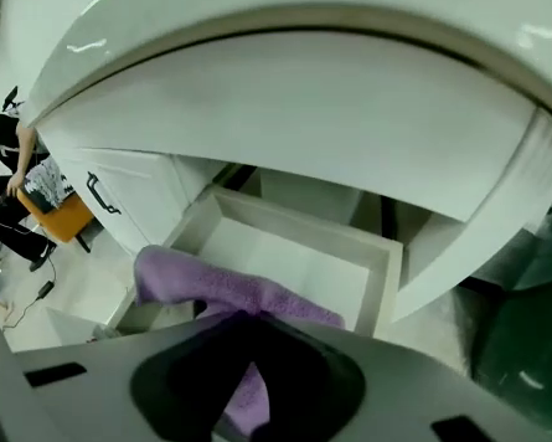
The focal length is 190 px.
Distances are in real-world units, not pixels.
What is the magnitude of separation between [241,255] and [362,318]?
0.170m

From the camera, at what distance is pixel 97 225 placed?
950mm

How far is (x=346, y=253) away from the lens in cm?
22.7

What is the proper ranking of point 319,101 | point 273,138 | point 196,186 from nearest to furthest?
1. point 319,101
2. point 273,138
3. point 196,186

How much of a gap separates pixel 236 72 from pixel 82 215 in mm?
1209

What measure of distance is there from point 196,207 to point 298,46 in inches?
8.39

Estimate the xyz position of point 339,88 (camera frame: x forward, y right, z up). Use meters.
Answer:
(0.085, 0.034, 0.069)

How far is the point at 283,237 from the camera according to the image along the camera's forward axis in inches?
10.34

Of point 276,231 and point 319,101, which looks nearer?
point 319,101

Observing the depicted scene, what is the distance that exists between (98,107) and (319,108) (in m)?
0.250

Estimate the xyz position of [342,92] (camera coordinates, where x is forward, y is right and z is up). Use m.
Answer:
(0.086, 0.036, 0.067)

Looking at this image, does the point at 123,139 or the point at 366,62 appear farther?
the point at 123,139

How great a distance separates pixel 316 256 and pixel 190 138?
0.204 meters

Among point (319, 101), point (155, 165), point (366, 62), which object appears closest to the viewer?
point (366, 62)

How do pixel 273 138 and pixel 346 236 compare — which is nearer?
pixel 273 138

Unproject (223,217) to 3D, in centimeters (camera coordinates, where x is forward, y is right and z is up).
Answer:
(28.1, -8.0, 0.5)

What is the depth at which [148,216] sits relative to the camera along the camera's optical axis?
1.051 feet

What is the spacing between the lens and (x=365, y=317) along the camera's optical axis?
18.4 centimetres

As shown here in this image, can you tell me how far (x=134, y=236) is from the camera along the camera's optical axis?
47.4cm

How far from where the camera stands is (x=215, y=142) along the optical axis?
14.0cm

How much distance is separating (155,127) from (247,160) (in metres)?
0.100

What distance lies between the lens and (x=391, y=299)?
16.4 cm

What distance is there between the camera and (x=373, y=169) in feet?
0.370
